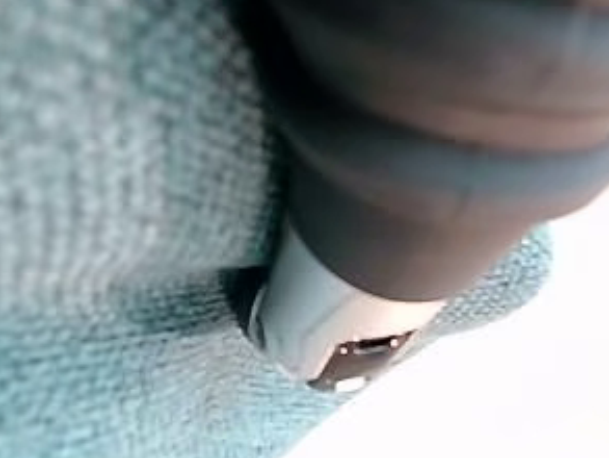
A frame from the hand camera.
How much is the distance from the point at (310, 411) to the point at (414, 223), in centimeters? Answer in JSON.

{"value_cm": 7.6}

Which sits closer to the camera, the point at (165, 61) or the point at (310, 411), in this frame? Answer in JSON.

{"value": "point at (165, 61)"}

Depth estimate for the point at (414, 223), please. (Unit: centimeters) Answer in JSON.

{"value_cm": 7.3}

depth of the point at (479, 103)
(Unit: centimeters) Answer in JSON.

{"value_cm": 6.2}

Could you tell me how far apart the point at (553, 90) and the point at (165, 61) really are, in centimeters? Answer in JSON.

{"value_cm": 3.9}

